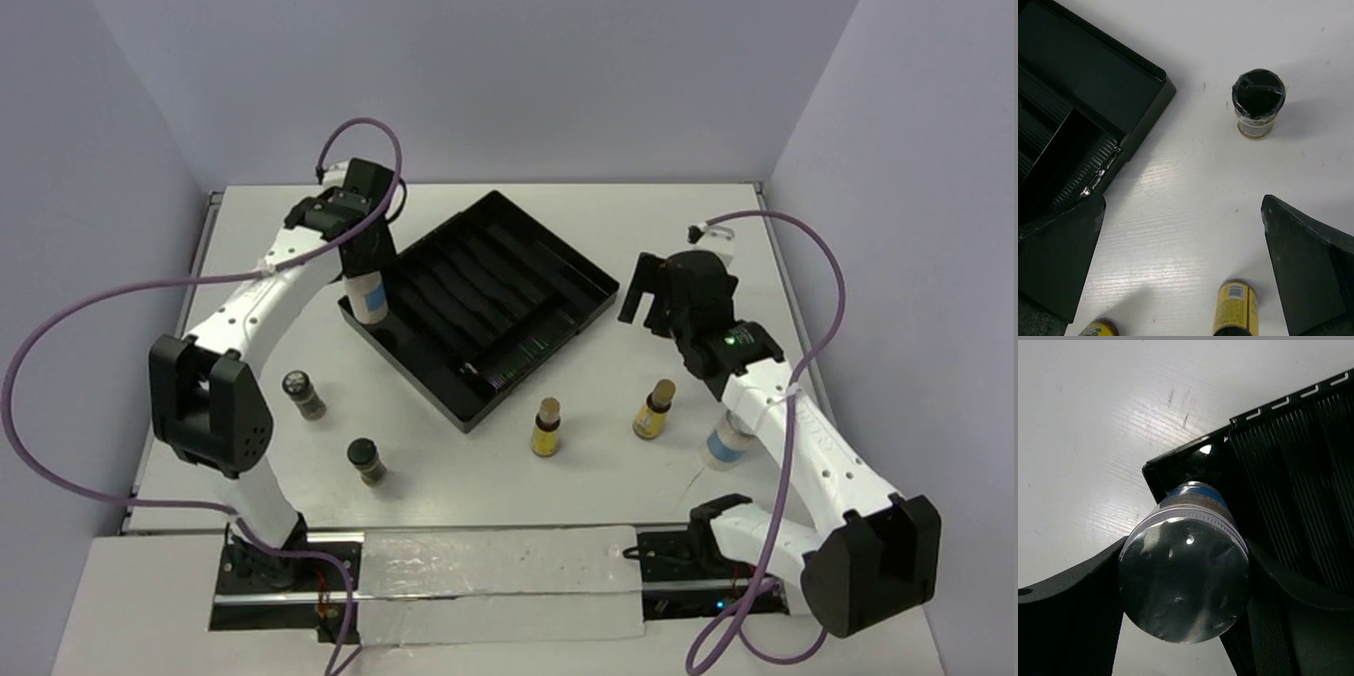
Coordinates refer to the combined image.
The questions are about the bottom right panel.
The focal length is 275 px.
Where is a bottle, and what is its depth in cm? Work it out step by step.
Pixel: (1183, 595)
Edge pixels: (1121, 599), (1243, 538)
Size in the image = √((1243 − 1121)² + (599 − 538)²) = 136 px
Physical size ≈ 5.6 cm
Distance = focal length × physical size / size in the image = 275 × 5.6 / 136 = 11.3 cm
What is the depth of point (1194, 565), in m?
0.11
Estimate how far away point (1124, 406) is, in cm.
29.7
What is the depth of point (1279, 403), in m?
0.24
